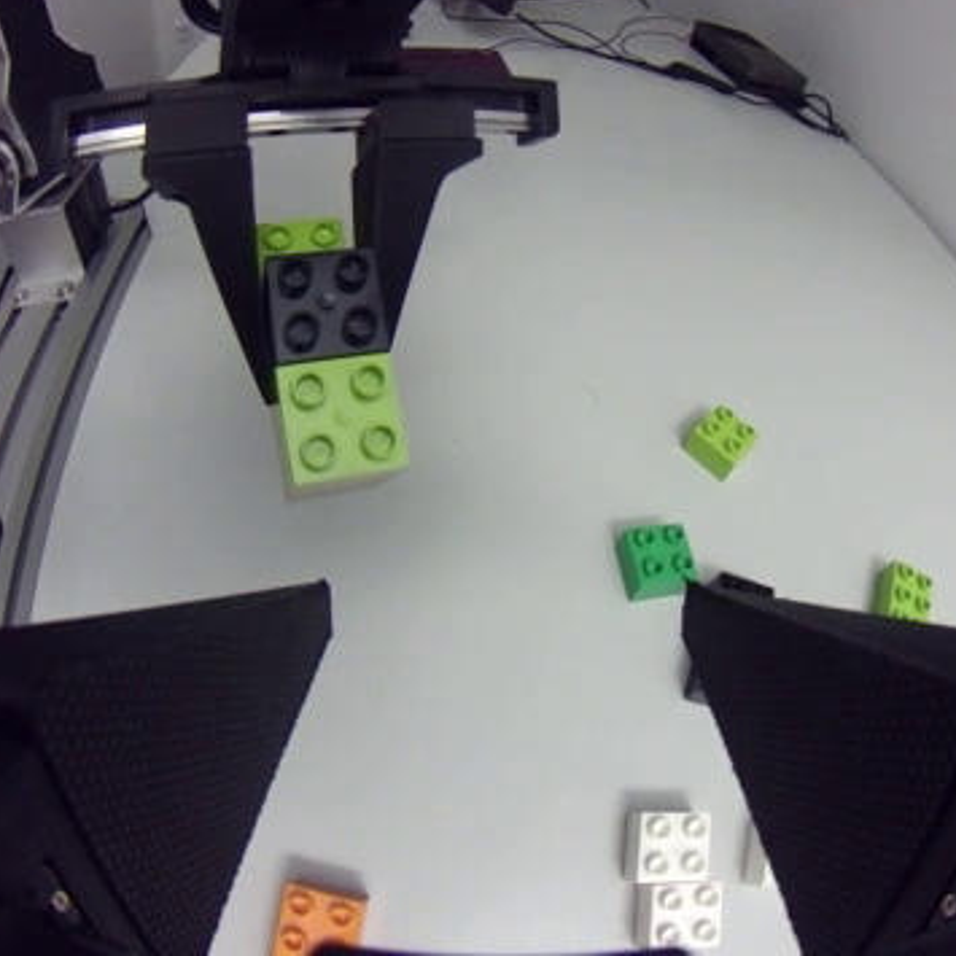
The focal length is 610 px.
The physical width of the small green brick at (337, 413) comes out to three centimetres.
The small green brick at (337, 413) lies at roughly fifteen centimetres from the camera.
